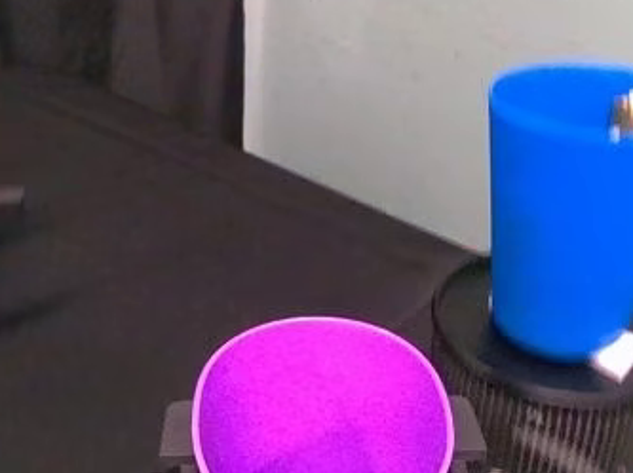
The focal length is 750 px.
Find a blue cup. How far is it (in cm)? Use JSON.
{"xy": [582, 194], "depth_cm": 20.6}
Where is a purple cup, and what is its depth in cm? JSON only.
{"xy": [322, 413], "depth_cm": 17.0}
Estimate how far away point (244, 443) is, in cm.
16.8
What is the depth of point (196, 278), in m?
0.463
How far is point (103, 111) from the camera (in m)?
0.719
